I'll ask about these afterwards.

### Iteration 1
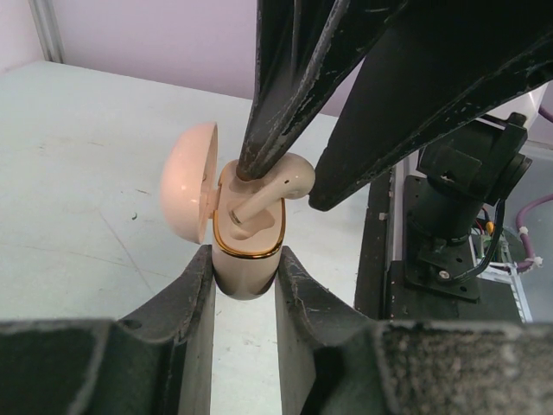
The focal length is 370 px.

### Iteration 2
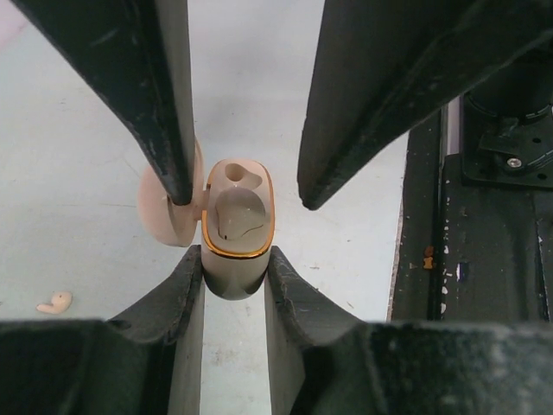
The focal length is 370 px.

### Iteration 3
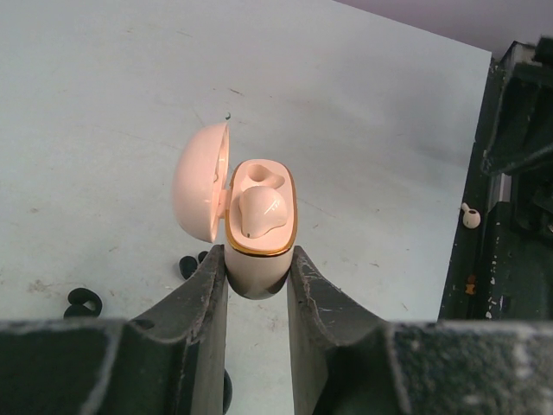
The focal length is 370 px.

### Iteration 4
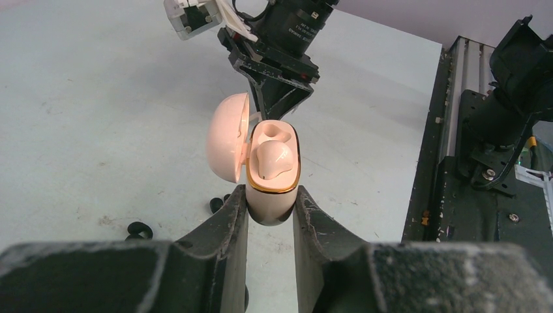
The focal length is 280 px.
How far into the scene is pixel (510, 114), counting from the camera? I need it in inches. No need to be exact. about 13 inches
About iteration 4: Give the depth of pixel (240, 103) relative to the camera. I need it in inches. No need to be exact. about 5 inches
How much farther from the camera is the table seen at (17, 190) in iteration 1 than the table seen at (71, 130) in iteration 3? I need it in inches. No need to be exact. 3 inches
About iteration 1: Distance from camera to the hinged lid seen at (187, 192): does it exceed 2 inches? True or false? true
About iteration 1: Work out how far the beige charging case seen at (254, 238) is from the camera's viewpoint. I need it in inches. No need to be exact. about 4 inches
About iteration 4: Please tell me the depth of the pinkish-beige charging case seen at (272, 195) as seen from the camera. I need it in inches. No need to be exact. about 4 inches
